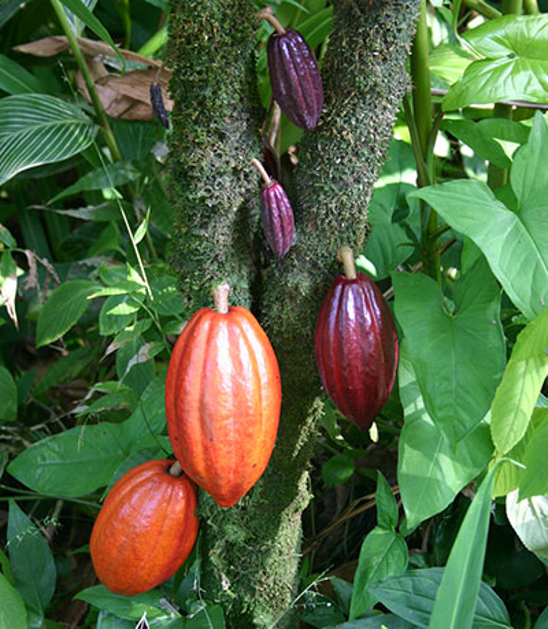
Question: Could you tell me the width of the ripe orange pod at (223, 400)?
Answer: 3.7 in

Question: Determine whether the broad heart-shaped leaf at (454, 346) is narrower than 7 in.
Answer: yes

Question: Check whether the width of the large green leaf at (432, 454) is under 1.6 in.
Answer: no

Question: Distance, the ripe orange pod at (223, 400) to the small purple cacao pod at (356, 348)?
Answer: 4.9 in

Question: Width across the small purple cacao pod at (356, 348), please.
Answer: 2.8 in

